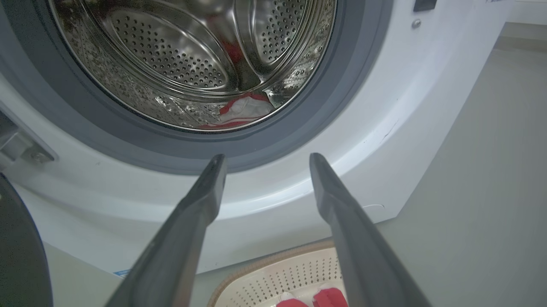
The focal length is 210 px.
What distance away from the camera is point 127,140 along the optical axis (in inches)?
9.34

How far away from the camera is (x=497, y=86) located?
82.9 centimetres

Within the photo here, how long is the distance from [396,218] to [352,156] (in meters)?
0.32

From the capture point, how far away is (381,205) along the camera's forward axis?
434 mm

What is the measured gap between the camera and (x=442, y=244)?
0.46 m

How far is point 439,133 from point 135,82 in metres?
0.62

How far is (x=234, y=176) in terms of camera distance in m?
0.31

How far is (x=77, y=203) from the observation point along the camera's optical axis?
254mm

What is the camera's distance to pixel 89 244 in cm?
30.8

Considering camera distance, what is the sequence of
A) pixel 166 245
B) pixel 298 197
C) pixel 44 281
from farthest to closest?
1. pixel 298 197
2. pixel 44 281
3. pixel 166 245

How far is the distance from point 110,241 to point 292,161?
0.980 feet

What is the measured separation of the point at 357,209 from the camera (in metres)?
0.07

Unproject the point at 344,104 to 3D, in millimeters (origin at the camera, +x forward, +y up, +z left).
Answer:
(258, 51, -89)

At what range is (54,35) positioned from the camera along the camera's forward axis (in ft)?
0.66

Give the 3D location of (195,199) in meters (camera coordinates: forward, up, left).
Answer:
(0.084, -0.021, 0.030)

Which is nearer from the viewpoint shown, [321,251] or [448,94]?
[448,94]

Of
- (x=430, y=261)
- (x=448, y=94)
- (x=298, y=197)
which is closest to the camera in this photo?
(x=448, y=94)

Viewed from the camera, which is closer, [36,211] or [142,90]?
[36,211]

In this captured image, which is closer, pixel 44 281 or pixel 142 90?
pixel 44 281

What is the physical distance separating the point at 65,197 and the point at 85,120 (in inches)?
4.47

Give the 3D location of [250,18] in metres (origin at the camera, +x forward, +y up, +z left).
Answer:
(0.531, 0.324, 0.054)

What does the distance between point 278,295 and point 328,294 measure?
0.10 metres

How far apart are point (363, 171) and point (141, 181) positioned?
0.32 m
